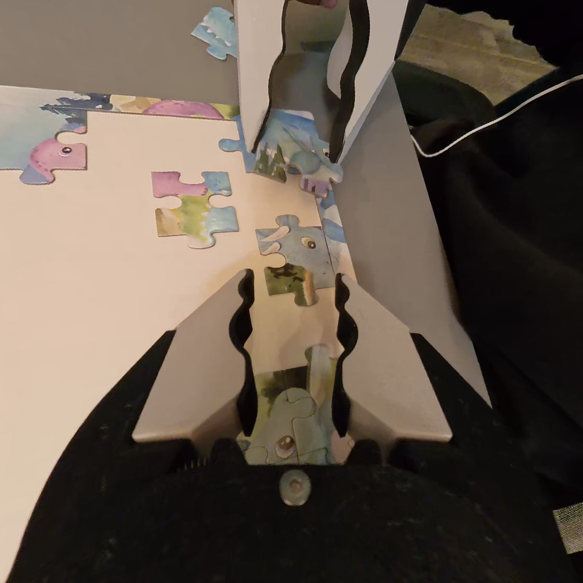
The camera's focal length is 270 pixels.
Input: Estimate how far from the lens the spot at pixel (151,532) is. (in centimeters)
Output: 4.4 cm or so.
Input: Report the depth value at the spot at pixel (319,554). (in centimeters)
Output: Depth: 4.1 cm.
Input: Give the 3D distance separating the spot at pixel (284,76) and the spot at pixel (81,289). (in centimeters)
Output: They're about 22.4 cm apart.
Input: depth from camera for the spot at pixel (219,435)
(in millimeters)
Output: 65 mm, roughly.
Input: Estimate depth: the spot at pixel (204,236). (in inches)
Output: The spot at pixel (204,236) sits about 6.8 in away.
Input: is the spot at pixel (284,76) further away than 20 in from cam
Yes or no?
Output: no
